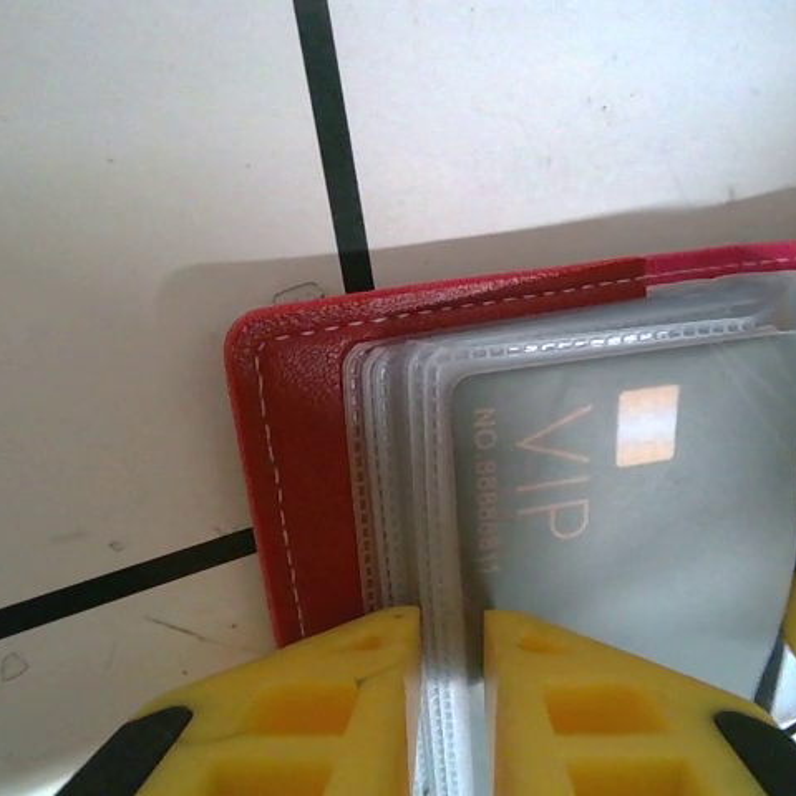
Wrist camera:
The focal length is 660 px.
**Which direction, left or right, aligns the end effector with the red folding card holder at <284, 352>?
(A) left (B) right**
(A)

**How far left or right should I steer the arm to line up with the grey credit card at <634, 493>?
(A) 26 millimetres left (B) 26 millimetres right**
(B)

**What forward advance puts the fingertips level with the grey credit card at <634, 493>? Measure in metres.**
0.009 metres.

